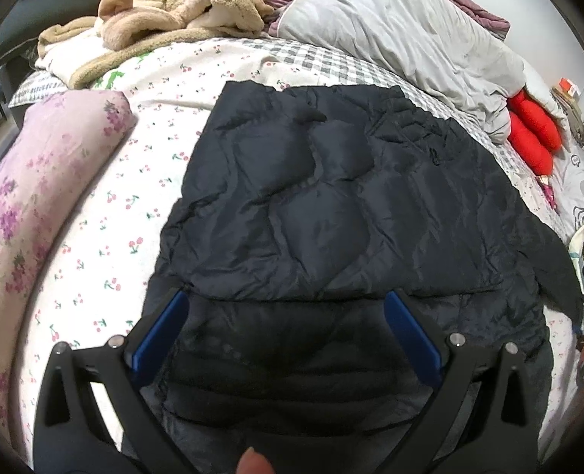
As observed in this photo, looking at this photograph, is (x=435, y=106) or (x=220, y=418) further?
(x=435, y=106)

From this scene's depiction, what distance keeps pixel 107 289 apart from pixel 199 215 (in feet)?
0.364

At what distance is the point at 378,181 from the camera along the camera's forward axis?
0.203 meters

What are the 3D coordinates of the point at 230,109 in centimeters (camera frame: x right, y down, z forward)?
(-5.8, -12.1, 19.2)

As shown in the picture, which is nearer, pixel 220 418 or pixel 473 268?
pixel 220 418

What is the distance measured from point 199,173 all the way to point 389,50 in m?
0.508

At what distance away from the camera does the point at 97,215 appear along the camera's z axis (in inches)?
6.86

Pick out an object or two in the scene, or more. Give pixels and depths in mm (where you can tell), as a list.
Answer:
- bed (105, 222): 174 mm
- large dark navy puffer jacket (332, 199): 179 mm
- rumpled grey duvet (408, 51): 368 mm
- lilac flowered pillow (48, 184)

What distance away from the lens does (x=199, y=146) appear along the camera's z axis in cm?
17.6

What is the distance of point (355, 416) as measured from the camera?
11.5cm

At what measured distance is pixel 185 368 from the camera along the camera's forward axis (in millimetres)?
118

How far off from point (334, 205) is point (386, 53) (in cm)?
46.8

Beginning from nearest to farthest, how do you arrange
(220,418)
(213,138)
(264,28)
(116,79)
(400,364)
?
(220,418) → (400,364) → (213,138) → (116,79) → (264,28)

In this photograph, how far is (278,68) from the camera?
26.1 centimetres

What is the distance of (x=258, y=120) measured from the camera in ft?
0.642

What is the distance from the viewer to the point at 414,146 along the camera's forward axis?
25.8cm

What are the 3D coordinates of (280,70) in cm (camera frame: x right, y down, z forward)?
(-1.4, -22.8, 26.2)

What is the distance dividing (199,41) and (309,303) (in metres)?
0.496
